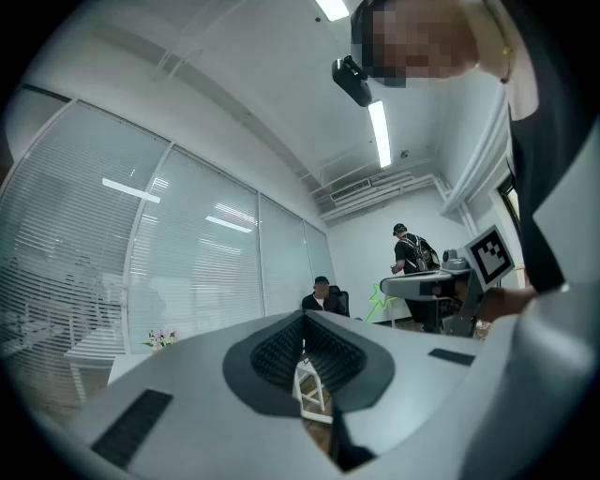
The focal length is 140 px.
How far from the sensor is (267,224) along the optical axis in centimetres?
168.4

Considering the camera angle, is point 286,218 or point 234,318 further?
point 286,218

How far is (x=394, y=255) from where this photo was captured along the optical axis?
262.5cm

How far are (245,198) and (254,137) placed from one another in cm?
131.6

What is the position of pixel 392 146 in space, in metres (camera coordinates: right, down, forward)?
(1.701, -1.740, 2.082)

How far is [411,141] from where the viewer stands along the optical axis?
192.2cm

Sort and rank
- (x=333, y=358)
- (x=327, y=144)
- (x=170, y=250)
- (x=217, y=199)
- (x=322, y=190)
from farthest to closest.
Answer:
(x=322, y=190) → (x=327, y=144) → (x=217, y=199) → (x=170, y=250) → (x=333, y=358)

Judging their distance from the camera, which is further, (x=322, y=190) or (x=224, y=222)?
(x=322, y=190)

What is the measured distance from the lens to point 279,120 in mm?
1743

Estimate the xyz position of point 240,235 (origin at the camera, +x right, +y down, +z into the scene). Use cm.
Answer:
(-58.2, -4.1, 130.5)

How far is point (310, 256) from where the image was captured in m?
2.36

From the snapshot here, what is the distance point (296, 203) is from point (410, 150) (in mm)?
2543

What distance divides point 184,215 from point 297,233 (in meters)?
1.58

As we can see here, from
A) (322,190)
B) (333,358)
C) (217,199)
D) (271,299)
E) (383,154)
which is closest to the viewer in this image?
(333,358)

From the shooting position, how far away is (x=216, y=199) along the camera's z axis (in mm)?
1163

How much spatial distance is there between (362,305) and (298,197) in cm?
254.7

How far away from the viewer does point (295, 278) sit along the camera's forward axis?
182.4cm

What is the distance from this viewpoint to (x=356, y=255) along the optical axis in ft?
9.80

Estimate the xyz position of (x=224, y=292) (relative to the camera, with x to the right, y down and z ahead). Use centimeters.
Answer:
(-59.7, 41.6, 99.5)

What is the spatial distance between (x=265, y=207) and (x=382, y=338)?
5.981 feet

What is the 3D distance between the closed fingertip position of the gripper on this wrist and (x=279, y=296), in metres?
1.51

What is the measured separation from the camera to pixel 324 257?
2.86m

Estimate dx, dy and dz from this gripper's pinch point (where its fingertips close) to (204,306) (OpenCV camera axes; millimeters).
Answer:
(-682, 412, 722)

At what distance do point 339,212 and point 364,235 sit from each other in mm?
764

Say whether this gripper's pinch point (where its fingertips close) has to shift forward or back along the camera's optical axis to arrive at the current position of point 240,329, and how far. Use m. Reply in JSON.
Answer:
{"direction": "back", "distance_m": 0.034}

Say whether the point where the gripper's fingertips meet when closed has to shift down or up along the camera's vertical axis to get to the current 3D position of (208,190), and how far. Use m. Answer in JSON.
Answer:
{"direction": "up", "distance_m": 0.500}
